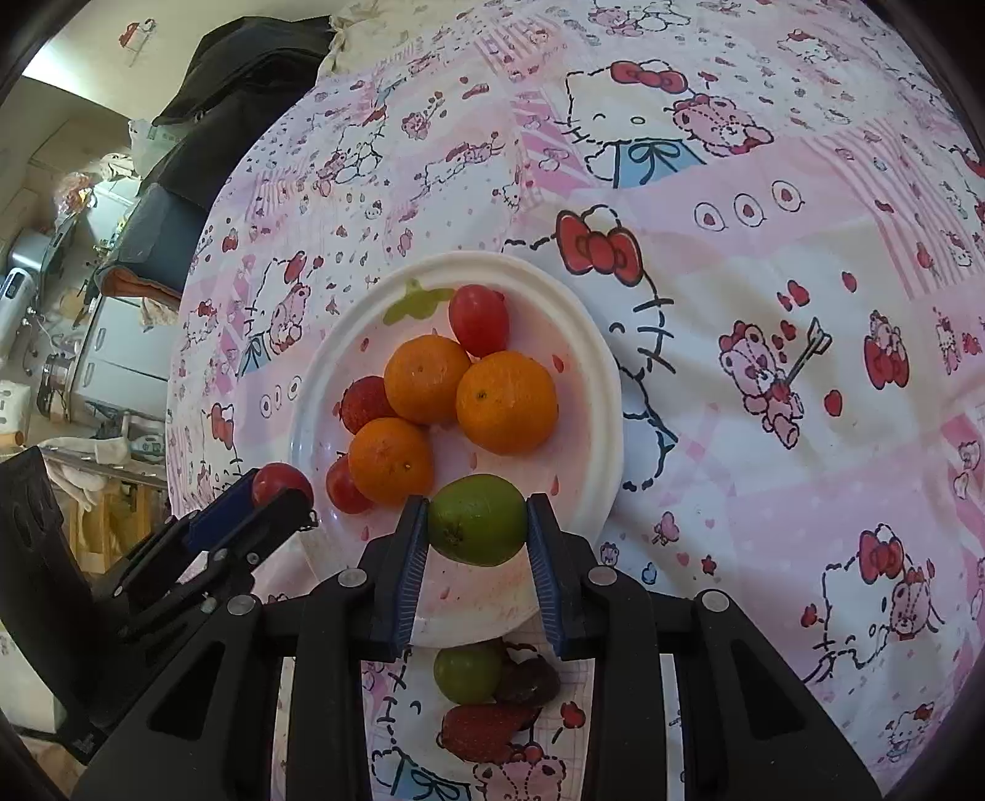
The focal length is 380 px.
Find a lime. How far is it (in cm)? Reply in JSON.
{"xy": [477, 518], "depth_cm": 10.6}
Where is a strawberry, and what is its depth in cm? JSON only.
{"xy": [477, 732], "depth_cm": 11.6}
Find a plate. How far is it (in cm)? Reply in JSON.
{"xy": [466, 604], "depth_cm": 15.4}
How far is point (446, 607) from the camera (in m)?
0.16
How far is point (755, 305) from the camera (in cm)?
11.5
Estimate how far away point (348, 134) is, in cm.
33.8
